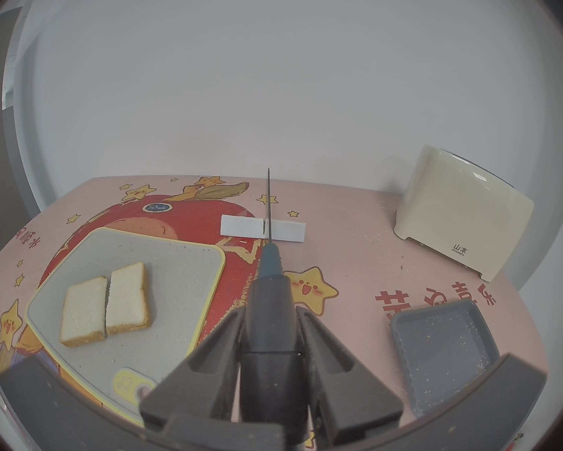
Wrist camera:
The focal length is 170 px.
What's the depth of point (266,321) in this frame? Use meters. Leave out the unit.
0.068
How far is point (341,95) to point (268,110)? Use meters. Leave out the unit.
0.166
What is the distance between the camera and point (199,115)? Use meters. Leave out the unit.
0.330
Depth of point (268,110) from the viewer? Use meters. Leave out the unit.
0.332
Less than 0.1 metres from the camera: is that where point (341,95) is? Yes or no?
no
What is the distance between the camera and point (333,343)? Use meters. Leave out the unit.
0.063
Which of point (242,110) and point (210,272) is the camera farther from?
point (242,110)
